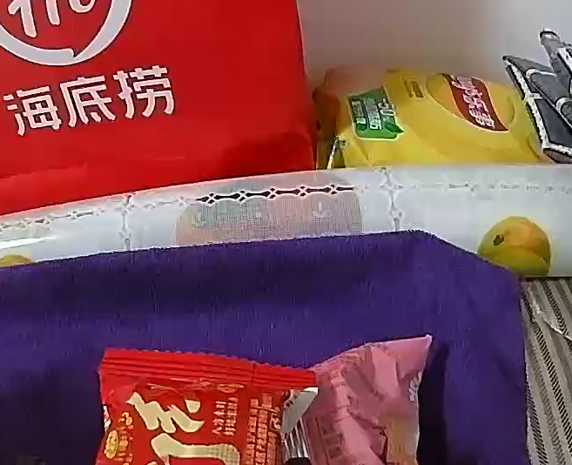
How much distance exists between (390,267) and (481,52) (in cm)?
21.8

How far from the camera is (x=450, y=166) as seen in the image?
0.261m

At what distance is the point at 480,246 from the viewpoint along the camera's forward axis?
0.239 metres

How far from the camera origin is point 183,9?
230 mm

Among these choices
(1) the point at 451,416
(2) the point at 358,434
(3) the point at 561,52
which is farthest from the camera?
(3) the point at 561,52

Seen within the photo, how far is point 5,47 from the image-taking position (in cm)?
23.9

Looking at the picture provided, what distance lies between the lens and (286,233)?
23.8 cm

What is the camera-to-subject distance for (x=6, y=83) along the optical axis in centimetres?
25.1

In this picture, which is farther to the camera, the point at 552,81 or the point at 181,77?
the point at 552,81

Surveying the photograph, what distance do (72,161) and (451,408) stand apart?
0.754 feet

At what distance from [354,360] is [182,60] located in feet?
0.542

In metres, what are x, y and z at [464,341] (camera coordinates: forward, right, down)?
(0.191, 0.068, 0.037)

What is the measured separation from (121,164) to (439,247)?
6.66 inches

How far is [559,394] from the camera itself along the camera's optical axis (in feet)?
0.675

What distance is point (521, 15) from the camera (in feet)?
1.105

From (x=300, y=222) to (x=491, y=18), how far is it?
230 mm

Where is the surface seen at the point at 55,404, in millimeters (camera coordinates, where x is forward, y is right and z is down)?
(207, -98, 73)

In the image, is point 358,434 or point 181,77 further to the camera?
point 181,77

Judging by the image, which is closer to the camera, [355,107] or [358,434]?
[358,434]

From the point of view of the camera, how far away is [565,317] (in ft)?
0.789

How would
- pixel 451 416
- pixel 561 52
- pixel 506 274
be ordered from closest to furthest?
pixel 451 416
pixel 506 274
pixel 561 52

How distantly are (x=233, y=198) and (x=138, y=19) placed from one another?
0.096 m

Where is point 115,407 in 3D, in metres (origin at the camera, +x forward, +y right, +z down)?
(0.107, -0.036, 0.037)
